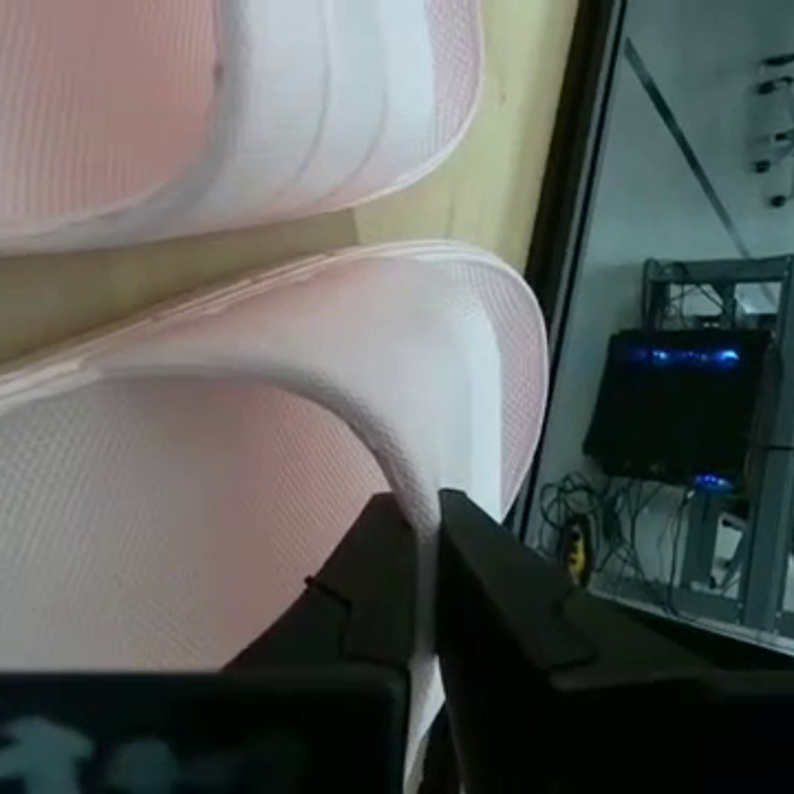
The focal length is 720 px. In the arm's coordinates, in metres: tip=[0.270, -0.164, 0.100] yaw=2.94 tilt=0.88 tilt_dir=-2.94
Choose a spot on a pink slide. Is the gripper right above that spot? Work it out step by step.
Pink slide: at (82, 554)
Where the gripper would land: (179, 480)
Error right in the picture ≈ -0.022 m
Error up in the picture ≈ -0.013 m
Picture right, in the arm's axes = (cos(yaw), sin(yaw)) = (cos(2.94), sin(2.94)) = (-0.980, 0.200)
Picture up, in the arm's axes = (-sin(yaw), cos(yaw)) = (-0.200, -0.980)
Move = error right × picture right + error up × picture up = -0.022 × (-0.980, 0.200) + (-0.013) × (-0.200, -0.980) = (0.024, 0.008) m
New position = tip + move = (0.270, -0.164) + (0.024, 0.008) = (0.294, -0.156) m
Distance to move = √(0.024² + 0.008²) = 0.025 m
Lined up (within 0.02 m)? 0.025 ≥ 0.02, so no
